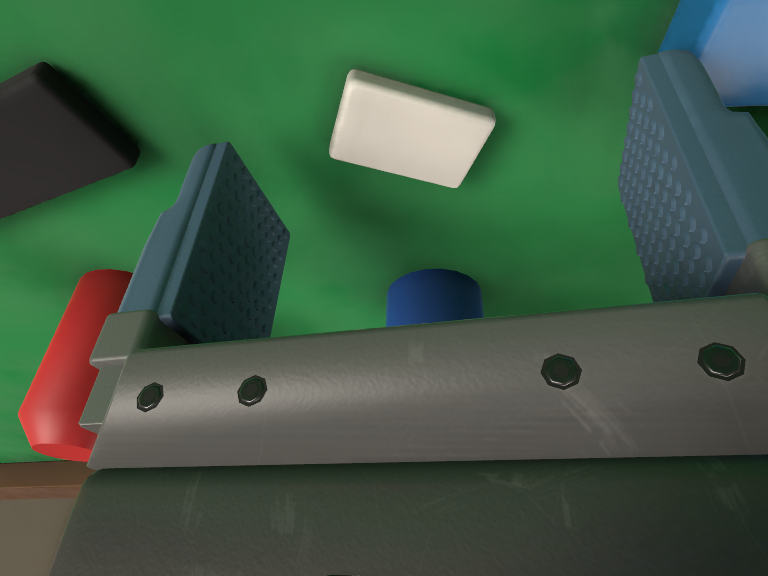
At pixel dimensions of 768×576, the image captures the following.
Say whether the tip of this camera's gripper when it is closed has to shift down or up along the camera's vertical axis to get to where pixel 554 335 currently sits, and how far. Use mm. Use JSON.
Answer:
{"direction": "down", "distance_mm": 39}

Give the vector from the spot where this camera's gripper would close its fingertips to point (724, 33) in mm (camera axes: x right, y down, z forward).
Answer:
(55, -18, -31)

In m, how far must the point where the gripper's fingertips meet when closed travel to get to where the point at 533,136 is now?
0.03

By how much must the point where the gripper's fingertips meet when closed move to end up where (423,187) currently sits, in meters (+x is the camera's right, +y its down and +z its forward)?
(0.001, 0.001, 0.028)

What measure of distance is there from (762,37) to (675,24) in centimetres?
1.7

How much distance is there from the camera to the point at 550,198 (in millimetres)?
157

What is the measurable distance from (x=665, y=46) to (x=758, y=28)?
0.74 inches

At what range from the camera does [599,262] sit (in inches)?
7.24

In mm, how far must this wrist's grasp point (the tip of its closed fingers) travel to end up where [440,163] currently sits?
11

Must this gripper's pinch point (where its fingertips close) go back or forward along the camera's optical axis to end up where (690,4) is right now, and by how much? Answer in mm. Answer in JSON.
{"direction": "back", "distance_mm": 26}

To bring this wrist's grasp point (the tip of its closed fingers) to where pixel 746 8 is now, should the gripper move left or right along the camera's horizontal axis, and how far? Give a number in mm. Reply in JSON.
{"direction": "right", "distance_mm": 57}

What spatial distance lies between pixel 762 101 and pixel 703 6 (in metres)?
0.03

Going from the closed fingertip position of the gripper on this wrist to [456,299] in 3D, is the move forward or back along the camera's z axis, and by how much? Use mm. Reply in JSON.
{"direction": "forward", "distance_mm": 57}

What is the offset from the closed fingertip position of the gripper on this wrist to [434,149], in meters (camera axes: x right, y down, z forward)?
(0.002, -0.005, 0.006)

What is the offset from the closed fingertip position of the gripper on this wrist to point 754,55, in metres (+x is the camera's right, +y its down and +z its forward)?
(0.064, -0.015, -0.028)

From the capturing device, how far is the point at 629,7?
0.11 meters

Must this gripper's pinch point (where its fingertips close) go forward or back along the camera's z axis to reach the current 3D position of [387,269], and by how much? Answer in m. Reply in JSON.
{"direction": "forward", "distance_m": 0.065}

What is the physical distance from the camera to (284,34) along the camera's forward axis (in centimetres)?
11.5

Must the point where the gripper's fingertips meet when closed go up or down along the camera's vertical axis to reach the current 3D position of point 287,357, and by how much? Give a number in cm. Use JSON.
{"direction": "down", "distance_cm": 4.3}

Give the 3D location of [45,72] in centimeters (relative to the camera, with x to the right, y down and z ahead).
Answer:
(-8.4, -5.3, 12.0)
